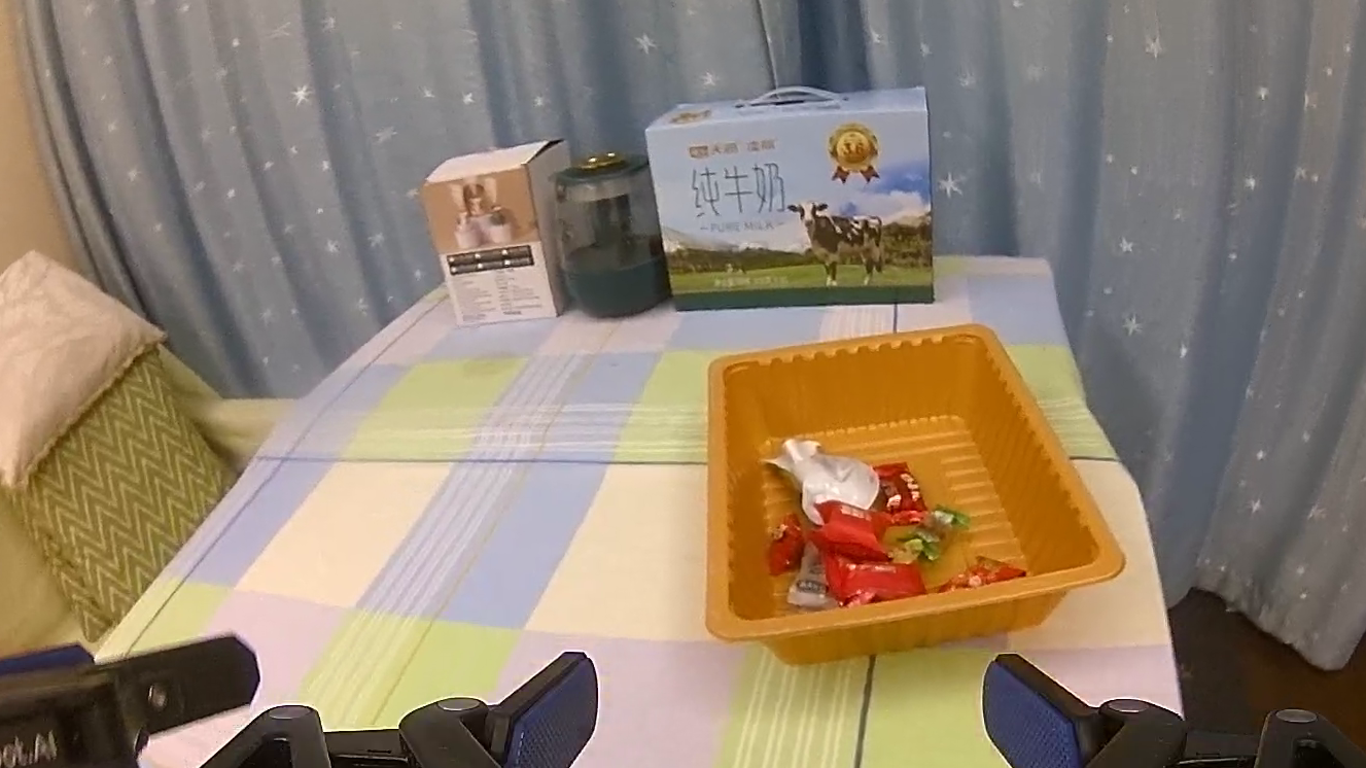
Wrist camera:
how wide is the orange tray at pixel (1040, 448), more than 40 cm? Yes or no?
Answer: No.
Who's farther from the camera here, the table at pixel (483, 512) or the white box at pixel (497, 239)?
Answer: The white box.
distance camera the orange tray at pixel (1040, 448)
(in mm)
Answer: 466 mm.
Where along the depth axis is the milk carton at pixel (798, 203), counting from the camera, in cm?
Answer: 73.1 cm.
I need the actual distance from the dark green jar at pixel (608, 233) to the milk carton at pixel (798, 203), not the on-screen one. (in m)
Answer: 0.208 m.
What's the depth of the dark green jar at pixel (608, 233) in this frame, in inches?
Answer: 30.8 in.
